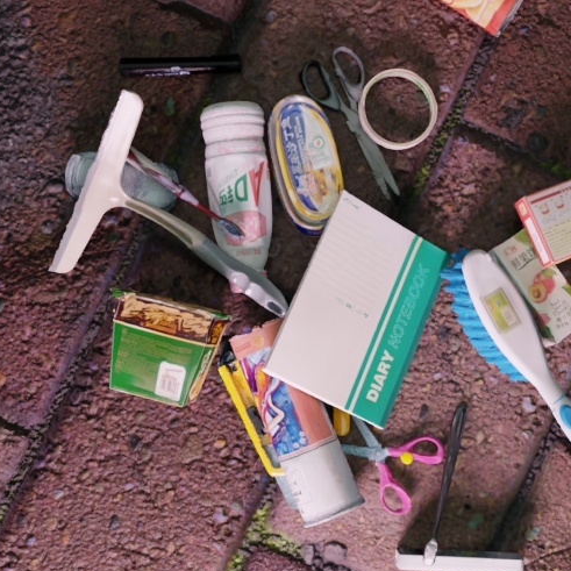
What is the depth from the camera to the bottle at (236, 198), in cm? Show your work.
Opposite edges: (245, 100), (261, 274)
Real span parallel to the image plane ≈ 18.6 cm
Span in pixels = √((261 - 245)² + (274 - 100)²) = 175 px
Focal length ≈ 1070 px
Depth = focal length × real span / span in pixels = 1070 × 18.6 / 175 = 113.7 cm
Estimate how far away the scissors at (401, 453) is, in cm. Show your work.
Opposite edges: (353, 421), (444, 459)
Real span parallel to the image plane ≈ 10.7 cm
Span in pixels = √((444 - 353)² + (459 - 421)²) = 99 px
Depth = focal length × real span / span in pixels = 1070 × 10.7 / 99 = 115.6 cm
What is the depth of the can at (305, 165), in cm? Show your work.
Opposite edges: (286, 96), (318, 234)
Real span parallel to the image plane ≈ 15.2 cm
Span in pixels = √((318 - 286)² + (234 - 96)²) = 142 px
Depth = focal length × real span / span in pixels = 1070 × 15.2 / 142 = 114.5 cm
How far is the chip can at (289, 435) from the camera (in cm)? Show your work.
Opposite edges: (255, 327), (333, 519)
Real span parallel to the image plane ≈ 21.9 cm
Span in pixels = √((333 - 255)² + (519 - 327)²) = 207 px
Depth = focal length × real span / span in pixels = 1070 × 21.9 / 207 = 113.2 cm
